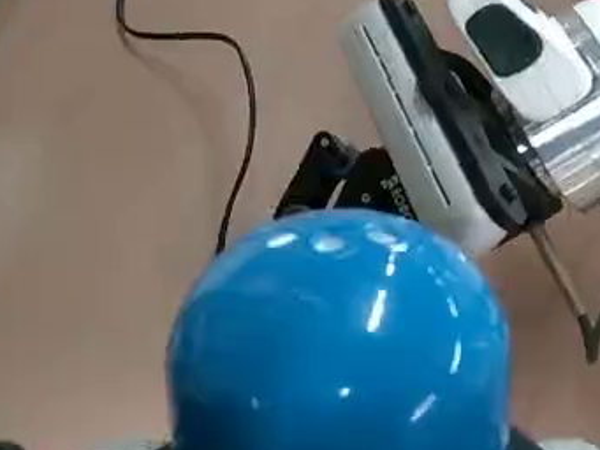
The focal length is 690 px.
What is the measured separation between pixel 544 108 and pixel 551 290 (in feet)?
0.814

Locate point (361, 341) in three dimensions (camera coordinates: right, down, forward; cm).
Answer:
(0.8, 1.6, 9.3)

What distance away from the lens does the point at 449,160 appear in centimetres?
23.8

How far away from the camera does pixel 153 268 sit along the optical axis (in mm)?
438

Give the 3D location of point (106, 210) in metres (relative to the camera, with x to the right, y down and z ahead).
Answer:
(-0.118, -0.010, 0.447)

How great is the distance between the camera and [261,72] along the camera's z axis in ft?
1.679

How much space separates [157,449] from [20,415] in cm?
30.0

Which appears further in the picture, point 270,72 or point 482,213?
point 270,72

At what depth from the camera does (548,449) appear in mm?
109

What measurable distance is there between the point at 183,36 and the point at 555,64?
31.7cm

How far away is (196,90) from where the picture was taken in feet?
1.623

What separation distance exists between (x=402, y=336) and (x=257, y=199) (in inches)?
14.92

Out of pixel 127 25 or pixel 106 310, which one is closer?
pixel 106 310

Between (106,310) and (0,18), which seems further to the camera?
(0,18)

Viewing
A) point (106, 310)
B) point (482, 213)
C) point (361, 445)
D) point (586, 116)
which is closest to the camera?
point (361, 445)

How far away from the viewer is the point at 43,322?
413 mm

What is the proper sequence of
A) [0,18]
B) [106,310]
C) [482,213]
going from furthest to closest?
1. [0,18]
2. [106,310]
3. [482,213]

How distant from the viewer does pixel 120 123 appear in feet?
1.552

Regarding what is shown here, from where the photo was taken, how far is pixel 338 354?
0.092 meters

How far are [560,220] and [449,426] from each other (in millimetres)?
455

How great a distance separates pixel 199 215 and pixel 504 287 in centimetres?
21.6

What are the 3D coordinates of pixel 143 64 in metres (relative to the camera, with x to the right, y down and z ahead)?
(-0.109, -0.114, 0.495)

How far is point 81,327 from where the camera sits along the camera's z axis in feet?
1.365
